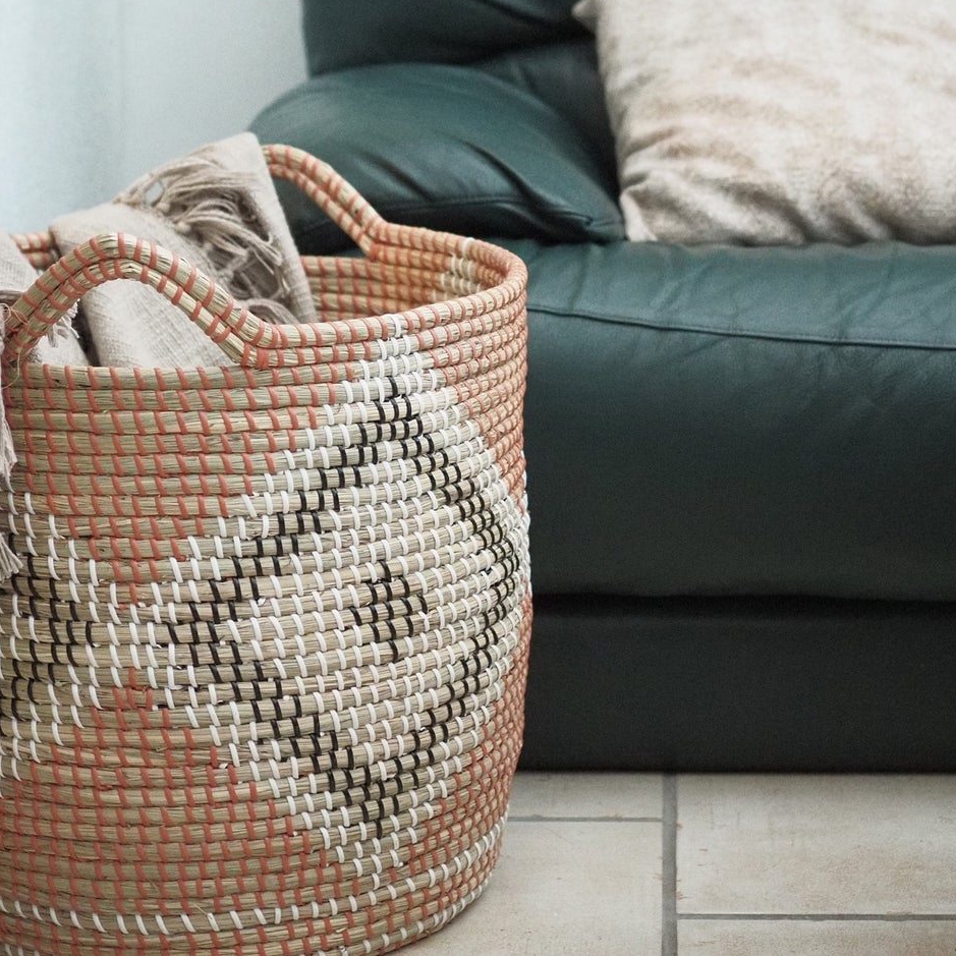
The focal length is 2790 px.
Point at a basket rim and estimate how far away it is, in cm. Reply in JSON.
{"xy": [308, 335], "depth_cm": 167.0}
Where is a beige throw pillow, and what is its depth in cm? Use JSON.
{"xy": [822, 103], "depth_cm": 223.7}
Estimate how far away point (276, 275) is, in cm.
197.8
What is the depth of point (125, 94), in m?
2.85
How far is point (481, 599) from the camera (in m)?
1.77
